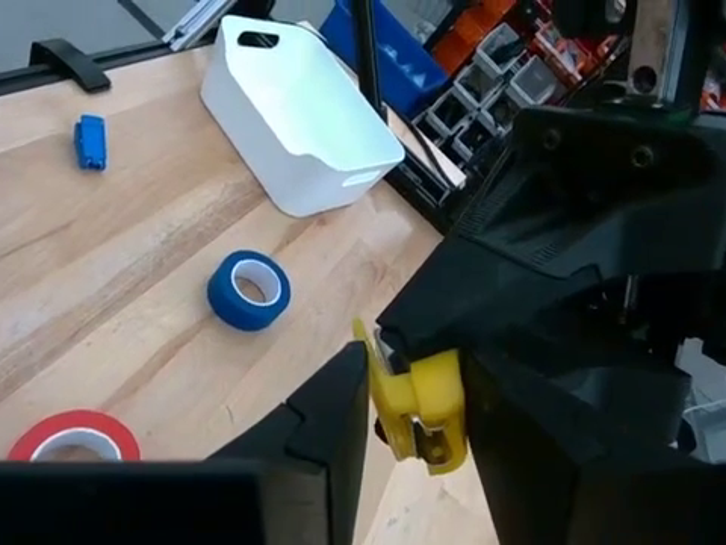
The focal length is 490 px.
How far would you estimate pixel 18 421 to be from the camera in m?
0.265

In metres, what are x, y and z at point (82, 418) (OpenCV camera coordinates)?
(-0.151, 0.078, 0.261)

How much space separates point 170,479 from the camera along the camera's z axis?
3.5 centimetres

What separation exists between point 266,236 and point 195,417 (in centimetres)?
18.4

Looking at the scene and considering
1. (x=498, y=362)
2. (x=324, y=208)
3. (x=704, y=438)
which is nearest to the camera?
(x=498, y=362)

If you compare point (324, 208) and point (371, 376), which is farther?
point (324, 208)

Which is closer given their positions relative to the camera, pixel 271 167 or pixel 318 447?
pixel 318 447

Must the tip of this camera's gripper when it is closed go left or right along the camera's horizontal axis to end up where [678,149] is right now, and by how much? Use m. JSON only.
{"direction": "right", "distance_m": 0.055}

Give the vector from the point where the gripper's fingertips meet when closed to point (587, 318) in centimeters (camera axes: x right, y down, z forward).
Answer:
(5.4, -0.6, 3.3)

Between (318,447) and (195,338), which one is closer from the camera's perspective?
(318,447)

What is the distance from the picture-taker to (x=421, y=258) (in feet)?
1.909

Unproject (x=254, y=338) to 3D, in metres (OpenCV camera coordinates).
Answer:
(-0.085, 0.052, 0.384)

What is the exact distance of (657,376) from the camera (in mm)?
124

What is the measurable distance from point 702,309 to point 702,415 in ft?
10.768

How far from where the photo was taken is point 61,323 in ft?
1.003

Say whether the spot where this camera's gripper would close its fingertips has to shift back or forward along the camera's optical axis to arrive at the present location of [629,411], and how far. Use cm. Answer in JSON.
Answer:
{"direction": "forward", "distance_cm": 2.1}

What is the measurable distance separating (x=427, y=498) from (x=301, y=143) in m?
0.387

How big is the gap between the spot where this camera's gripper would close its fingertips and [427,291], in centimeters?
1.5

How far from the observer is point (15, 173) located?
34.2cm

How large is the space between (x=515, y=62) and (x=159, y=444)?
221.5 centimetres

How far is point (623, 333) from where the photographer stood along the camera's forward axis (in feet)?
0.447

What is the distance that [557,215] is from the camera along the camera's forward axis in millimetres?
117

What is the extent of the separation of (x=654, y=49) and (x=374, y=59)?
0.497 meters

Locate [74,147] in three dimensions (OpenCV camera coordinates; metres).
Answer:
(-0.226, -0.098, 0.382)

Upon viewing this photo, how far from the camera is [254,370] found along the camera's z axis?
1.210 feet

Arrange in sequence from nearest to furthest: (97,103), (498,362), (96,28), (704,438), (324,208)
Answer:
(498,362) → (97,103) → (324,208) → (96,28) → (704,438)

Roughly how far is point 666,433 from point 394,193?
518mm
